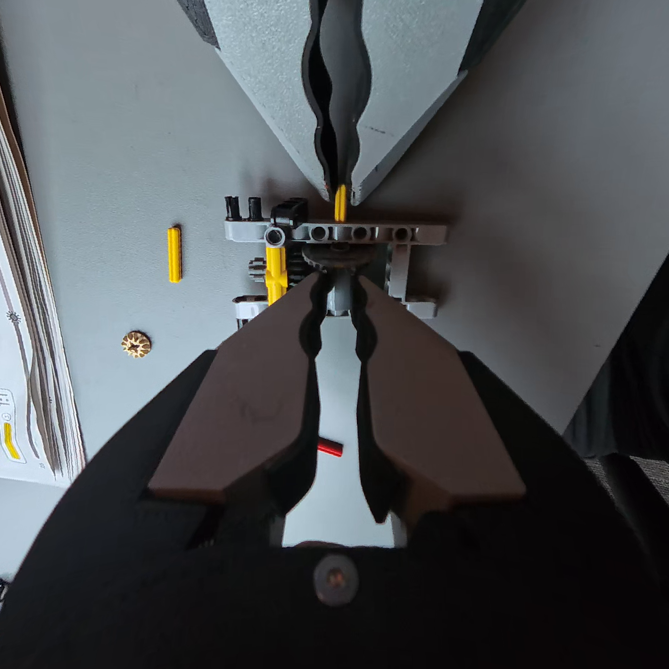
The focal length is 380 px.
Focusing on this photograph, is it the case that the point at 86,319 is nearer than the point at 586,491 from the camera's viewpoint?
No

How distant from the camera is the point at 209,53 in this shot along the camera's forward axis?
0.131m

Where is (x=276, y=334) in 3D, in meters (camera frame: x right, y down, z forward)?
(-0.015, 0.000, 0.101)

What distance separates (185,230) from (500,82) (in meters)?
0.134

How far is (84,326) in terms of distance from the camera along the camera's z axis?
18.1 centimetres

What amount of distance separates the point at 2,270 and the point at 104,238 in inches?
1.65

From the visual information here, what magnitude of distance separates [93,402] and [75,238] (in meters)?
0.085

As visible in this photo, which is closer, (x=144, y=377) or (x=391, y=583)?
(x=391, y=583)

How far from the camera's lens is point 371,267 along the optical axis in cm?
16.1

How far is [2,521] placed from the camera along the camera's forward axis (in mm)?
240

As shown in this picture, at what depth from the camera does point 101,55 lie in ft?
0.435

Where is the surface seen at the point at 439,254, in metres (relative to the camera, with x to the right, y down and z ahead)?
(0.045, -0.035, 0.159)

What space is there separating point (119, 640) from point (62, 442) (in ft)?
0.658

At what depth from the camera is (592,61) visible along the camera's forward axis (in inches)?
4.96

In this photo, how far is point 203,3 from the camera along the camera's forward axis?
0.079 m

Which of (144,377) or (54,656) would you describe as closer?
(54,656)

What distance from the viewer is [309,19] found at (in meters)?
0.079
